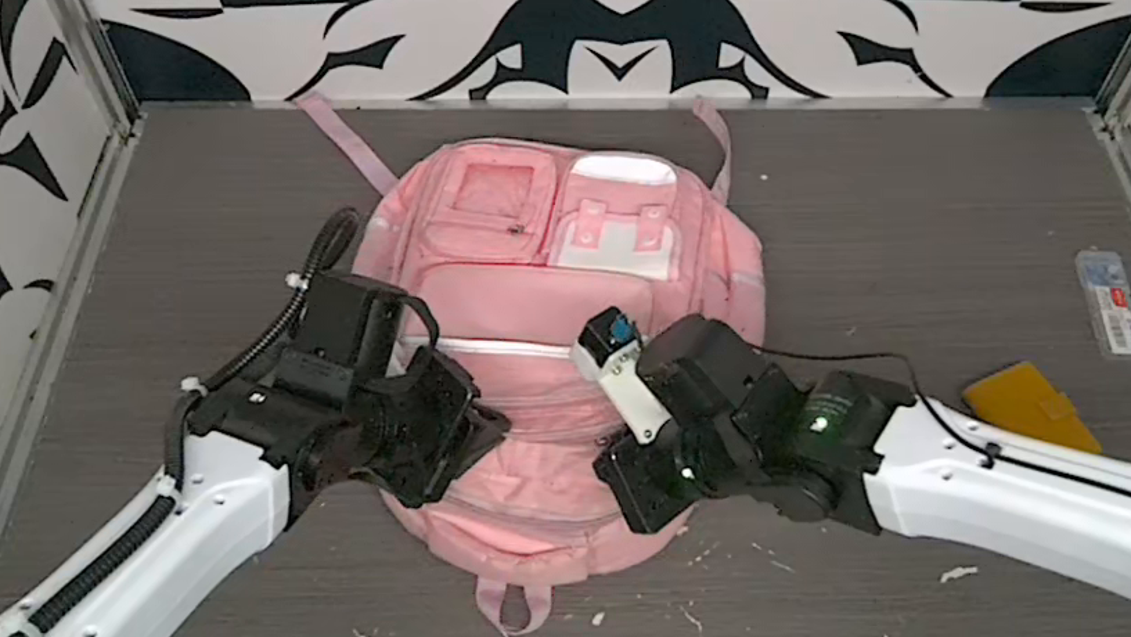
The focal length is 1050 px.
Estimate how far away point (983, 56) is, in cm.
124.7
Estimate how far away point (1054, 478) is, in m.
0.516
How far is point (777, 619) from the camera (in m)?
0.868
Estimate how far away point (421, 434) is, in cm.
73.0
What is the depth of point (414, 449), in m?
0.726
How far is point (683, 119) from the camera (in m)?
1.252
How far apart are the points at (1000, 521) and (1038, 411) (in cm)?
48.8
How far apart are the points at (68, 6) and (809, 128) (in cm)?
85.4
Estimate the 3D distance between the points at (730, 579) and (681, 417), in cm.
30.3
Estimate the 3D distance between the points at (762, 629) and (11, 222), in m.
0.794
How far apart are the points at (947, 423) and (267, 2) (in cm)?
89.7
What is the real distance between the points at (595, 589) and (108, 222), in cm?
69.4
